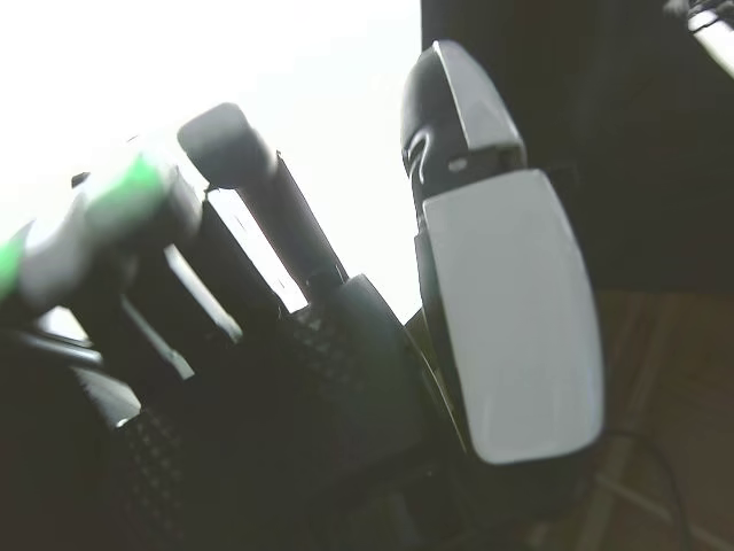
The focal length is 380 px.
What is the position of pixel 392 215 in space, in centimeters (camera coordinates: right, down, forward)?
(1.7, -14.8, 60.6)

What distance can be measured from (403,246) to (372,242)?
0.081m

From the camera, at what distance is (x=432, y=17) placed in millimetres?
487

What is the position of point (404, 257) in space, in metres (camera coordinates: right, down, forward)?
(0.039, -0.090, 0.682)

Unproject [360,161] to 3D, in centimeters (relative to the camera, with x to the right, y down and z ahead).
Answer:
(-2.9, -19.7, 50.9)

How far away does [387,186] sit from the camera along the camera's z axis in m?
0.569

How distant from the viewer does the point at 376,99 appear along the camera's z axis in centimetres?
48.4

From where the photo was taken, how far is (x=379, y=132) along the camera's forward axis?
511 mm

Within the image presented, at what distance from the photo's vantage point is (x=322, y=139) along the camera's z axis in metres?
0.450

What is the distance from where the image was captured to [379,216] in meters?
0.583

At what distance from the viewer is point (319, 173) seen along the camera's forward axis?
1.541 ft

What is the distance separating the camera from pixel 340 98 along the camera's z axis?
1.449ft

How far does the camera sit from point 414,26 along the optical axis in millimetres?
477
